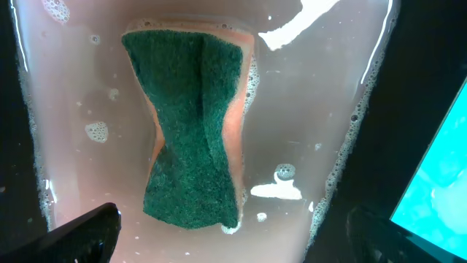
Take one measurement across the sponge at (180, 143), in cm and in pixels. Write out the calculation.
True size: about 9.5 cm
Edge pixels: (175, 224), (188, 24)
Apparent size = sqrt((188 - 175)^2 + (224 - 24)^2) = 200 px
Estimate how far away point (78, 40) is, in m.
0.11
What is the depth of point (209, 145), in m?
0.10
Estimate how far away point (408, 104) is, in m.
0.10
